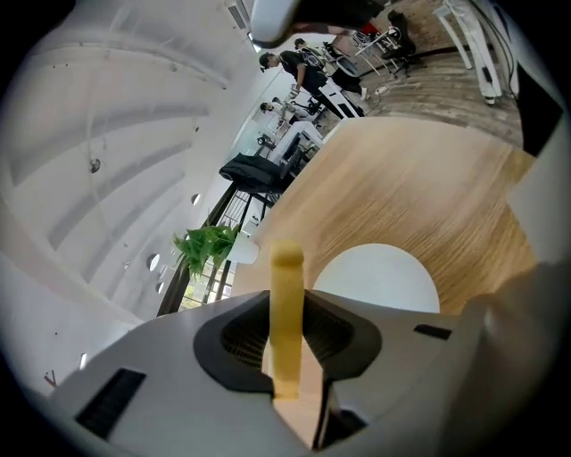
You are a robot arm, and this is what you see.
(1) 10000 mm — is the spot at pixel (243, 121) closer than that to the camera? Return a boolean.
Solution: True
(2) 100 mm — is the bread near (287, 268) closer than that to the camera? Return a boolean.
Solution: True
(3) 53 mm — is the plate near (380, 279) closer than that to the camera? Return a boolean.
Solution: False
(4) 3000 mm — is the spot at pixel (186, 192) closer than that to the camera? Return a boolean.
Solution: False
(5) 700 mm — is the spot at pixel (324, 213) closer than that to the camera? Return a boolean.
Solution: True
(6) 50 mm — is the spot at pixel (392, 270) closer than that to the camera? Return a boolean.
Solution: False
